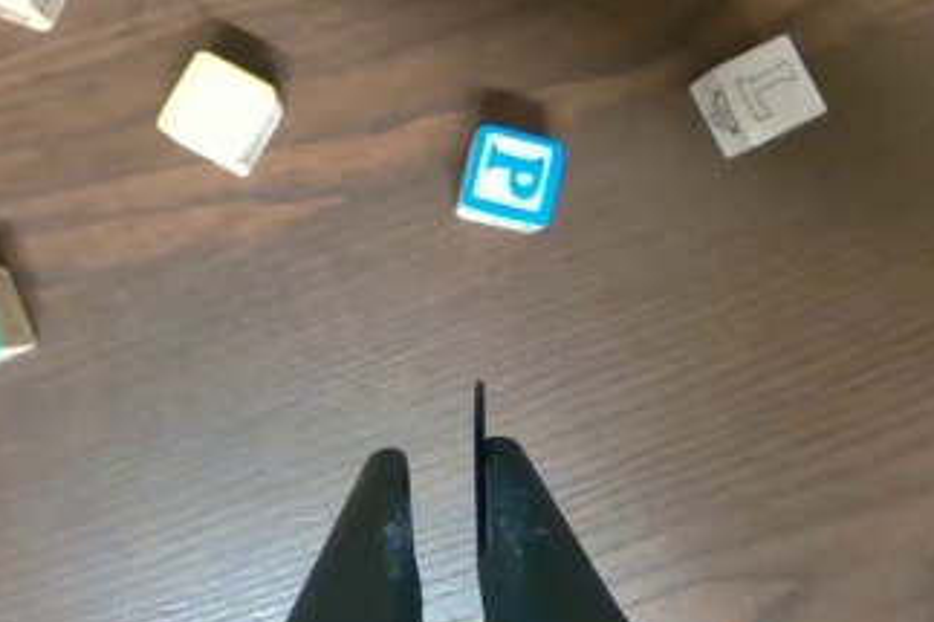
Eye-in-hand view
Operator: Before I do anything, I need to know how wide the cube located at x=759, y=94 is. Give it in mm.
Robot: about 38 millimetres
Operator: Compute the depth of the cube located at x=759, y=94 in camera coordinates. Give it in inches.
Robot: about 12.8 inches
